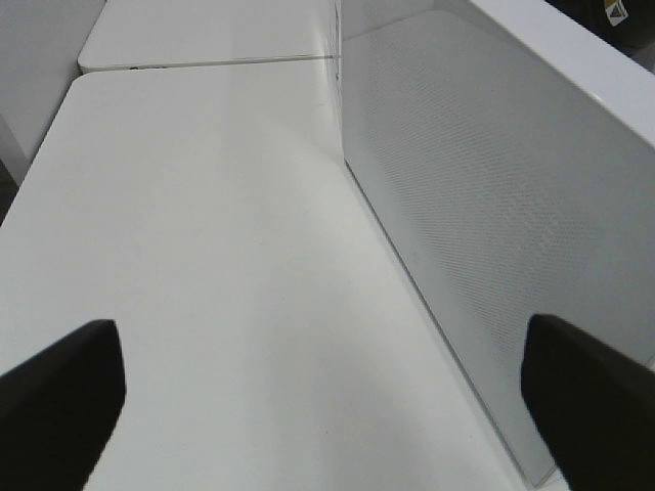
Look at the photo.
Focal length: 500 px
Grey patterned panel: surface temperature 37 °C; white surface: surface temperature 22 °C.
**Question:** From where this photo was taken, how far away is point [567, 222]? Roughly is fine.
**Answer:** 0.23 m

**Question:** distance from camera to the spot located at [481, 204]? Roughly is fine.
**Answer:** 0.29 m

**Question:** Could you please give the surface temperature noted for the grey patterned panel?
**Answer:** 37 °C

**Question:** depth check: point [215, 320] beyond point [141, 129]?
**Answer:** no

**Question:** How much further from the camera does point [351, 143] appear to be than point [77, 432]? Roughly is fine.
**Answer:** 0.40 m

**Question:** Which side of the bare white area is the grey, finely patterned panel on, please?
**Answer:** The grey patterned panel is to the right of the bare white area.

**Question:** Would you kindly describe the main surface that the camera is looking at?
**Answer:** It is a smooth, plain white surface with nothing lying on it.

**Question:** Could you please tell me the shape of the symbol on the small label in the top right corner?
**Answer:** A triangle

